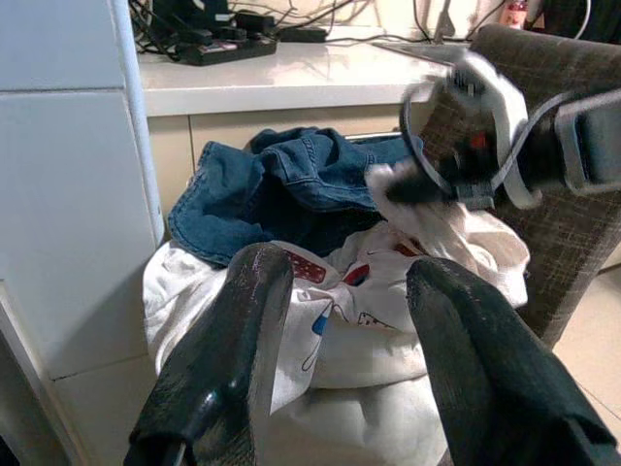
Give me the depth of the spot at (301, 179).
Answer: Roughly 14.4 inches
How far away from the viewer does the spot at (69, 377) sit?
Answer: Roughly 14.7 inches
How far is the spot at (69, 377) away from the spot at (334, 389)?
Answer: Roughly 10.2 inches
